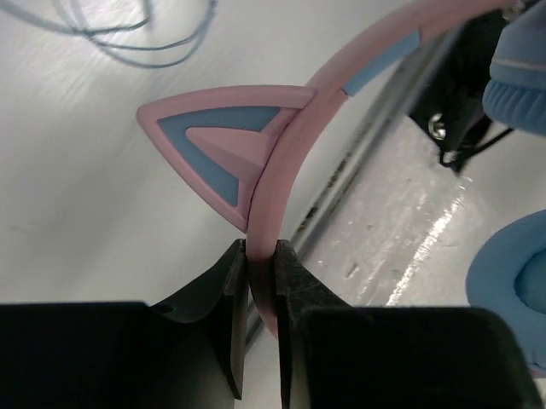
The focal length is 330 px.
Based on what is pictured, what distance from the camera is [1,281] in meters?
0.249

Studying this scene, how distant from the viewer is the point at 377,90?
0.343 meters

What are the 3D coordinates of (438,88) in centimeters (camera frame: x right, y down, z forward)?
(18.0, -13.3, 36.4)

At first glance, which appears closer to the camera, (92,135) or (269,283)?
(269,283)

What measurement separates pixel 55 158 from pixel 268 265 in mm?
215

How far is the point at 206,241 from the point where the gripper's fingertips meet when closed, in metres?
0.161

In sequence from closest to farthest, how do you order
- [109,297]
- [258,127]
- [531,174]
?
[258,127] → [109,297] → [531,174]

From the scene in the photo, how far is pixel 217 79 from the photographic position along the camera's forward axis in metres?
0.287

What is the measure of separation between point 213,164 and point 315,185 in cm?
21.9

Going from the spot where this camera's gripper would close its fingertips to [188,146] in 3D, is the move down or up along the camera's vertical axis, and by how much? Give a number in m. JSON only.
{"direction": "up", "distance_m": 0.039}

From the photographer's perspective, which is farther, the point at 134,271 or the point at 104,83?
the point at 134,271

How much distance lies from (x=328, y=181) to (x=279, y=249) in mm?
218

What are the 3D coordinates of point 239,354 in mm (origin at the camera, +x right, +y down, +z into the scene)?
(-12, 47, 107)

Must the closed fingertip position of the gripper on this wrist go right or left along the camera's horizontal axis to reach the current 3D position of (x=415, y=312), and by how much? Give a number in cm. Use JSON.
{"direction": "right", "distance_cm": 2.0}

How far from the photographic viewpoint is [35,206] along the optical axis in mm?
251

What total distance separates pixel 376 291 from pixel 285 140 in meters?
0.298

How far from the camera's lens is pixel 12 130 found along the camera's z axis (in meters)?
0.241

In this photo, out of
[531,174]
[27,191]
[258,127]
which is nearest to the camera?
[258,127]

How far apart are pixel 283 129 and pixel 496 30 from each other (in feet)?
1.158

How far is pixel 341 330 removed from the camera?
1.26 inches

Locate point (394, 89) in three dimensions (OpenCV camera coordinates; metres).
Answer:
(0.125, -0.126, 0.349)

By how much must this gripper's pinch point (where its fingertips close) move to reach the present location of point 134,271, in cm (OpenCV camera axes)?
(-11.4, 3.6, 13.2)

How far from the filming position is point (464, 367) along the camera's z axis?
30 millimetres

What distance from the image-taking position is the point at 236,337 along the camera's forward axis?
3.87 inches

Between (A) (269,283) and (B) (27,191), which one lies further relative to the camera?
(B) (27,191)

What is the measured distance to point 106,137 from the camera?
0.263 meters

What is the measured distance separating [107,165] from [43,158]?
0.145ft
